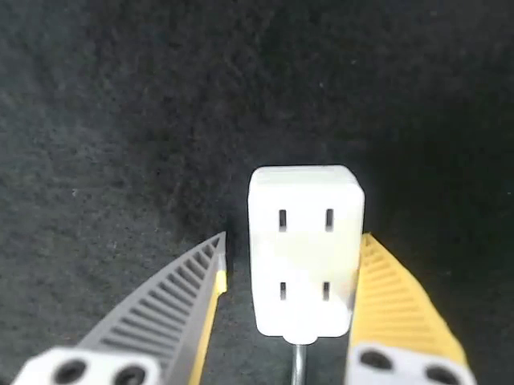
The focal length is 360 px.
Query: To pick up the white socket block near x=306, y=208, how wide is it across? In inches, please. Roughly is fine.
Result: 1 in
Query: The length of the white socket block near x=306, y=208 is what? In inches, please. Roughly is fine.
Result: 2 in
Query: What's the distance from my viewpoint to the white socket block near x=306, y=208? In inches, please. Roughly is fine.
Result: 4 in
